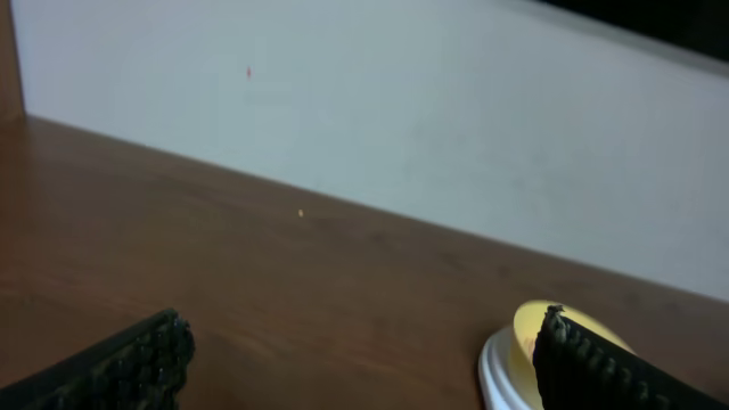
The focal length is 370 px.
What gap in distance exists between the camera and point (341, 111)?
584 mm

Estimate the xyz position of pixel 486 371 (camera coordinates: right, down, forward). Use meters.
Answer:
(0.114, 0.159, 0.352)

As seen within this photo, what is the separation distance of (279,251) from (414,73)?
32.7 cm

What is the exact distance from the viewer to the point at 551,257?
0.680 meters

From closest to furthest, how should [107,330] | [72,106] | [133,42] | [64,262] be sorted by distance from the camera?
[107,330] < [64,262] < [133,42] < [72,106]

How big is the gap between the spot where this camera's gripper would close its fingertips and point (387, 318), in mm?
330

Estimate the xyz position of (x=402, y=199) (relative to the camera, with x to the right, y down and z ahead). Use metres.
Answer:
(0.061, -0.010, 0.646)

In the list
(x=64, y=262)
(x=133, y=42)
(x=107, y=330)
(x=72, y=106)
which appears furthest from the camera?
(x=72, y=106)

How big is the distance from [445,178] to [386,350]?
340 millimetres

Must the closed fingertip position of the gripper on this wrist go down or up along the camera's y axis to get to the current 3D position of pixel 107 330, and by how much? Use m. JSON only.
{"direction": "down", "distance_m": 0.069}

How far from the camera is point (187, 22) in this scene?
534mm

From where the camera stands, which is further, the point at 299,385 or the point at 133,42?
the point at 133,42

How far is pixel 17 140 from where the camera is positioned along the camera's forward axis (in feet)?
1.686

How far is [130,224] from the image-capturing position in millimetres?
425

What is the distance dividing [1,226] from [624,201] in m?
0.860

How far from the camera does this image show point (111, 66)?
1.838ft

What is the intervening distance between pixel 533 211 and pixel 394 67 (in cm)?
34.6

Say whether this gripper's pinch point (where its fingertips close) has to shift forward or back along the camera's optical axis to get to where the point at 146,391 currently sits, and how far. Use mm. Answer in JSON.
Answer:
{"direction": "back", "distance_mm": 17}

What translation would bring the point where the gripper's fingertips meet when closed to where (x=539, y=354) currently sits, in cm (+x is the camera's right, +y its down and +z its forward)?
(4.5, 0.5, -0.1)

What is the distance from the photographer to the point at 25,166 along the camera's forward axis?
0.466 metres

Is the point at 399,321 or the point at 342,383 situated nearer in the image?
the point at 342,383

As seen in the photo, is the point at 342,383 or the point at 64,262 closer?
the point at 342,383

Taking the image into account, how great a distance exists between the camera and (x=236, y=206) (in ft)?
1.728

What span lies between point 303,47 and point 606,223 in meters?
0.598

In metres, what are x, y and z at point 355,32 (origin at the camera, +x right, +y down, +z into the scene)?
(-0.017, -0.251, 0.536)

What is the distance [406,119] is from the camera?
0.587 m

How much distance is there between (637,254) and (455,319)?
0.469 metres
